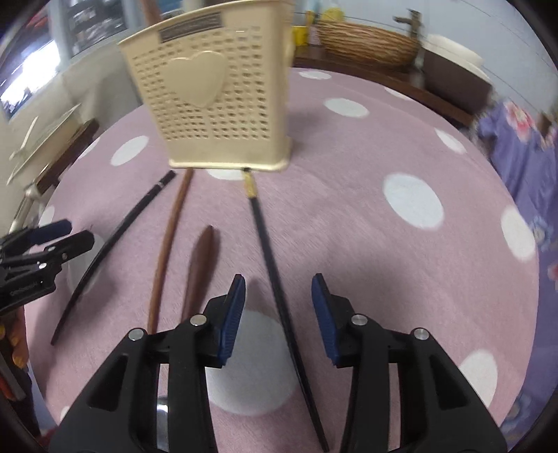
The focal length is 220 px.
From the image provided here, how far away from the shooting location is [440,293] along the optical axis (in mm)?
122

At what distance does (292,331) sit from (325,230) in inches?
3.08

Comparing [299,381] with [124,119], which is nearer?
[299,381]

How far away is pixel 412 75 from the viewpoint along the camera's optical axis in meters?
0.481

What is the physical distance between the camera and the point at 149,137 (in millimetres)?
264

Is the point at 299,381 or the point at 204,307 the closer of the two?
the point at 299,381

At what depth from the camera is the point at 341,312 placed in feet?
0.270

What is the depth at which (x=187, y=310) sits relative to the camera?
0.401 feet

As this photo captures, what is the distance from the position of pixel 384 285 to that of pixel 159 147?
0.297 meters

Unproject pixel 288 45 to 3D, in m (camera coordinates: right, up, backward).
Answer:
(0.008, 0.138, -0.120)

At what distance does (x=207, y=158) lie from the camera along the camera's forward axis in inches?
7.84

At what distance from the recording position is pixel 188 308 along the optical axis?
0.404ft

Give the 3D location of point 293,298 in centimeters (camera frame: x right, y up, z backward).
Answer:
(1.0, -4.6, -13.1)

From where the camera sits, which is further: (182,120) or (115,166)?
(115,166)

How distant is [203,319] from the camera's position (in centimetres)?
7.5

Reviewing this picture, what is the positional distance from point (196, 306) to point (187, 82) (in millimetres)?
165

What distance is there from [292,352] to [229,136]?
0.570ft

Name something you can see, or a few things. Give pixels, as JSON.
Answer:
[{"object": "woven wicker basket", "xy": [366, 45]}]
